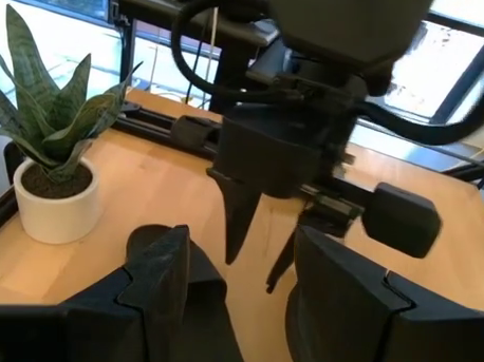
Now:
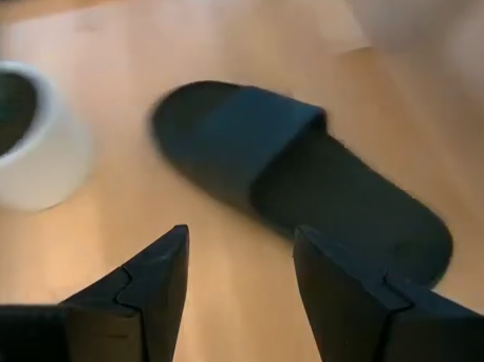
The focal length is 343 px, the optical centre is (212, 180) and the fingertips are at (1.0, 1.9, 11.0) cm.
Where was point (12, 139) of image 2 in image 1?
[55, 195]
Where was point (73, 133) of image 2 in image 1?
[89, 212]
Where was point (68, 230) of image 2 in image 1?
[42, 261]
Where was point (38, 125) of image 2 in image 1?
[76, 196]
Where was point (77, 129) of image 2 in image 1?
[93, 211]
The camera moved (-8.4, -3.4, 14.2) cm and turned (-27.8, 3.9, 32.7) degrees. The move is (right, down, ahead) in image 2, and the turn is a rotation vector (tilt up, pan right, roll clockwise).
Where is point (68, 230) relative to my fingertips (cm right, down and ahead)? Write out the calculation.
In image 1: (42, 261)
Lens distortion: small
With the camera's turn undone = (42, 261) rotated by (27.8, -3.9, -32.7) degrees = (48, 185)
Parallax in y = 185 - 230 = -45 px
Pixels from centre = 185 - 180 = 5 px
Depth = (focal length * move down - pixels from centre * move ahead) / parallax = (343 * (-3.4) - 5 * 14.2) / (-45) = (-1166.2 - 71) / (-45) = -1237.2 / (-45) = 27.5 cm
Right of the camera = (x - centre x) * depth / focal length = (68 - 212) * 27.5 / 343 = -11.5 cm
Down from the camera = (y - centre y) * depth / focal length = (230 - 180) * 27.5 / 343 = 4.0 cm
Offset = (right, down, depth) - fingertips = (-11.5, 4.0, 27.5) - (1.0, 1.9, 11.0) = (-12.5, 2.1, 16.5) cm
Is that point where the fingertips would close? no
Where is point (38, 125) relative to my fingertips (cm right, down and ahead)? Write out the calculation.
In image 1: (76, 196)
Lens distortion: small, but the shift is too small to rely on once the turn is undone
Estimated depth: about 23.4 cm
Right of the camera = (x - centre x) * depth / focal length = (38 - 212) * 23.4 / 343 = -11.9 cm
Down from the camera = (y - centre y) * depth / focal length = (125 - 180) * 23.4 / 343 = -3.8 cm
Offset = (right, down, depth) - fingertips = (-11.9, -3.8, 23.4) - (1.0, 1.9, 11.0) = (-12.9, -5.7, 12.4) cm
Is that point where the fingertips would close? no
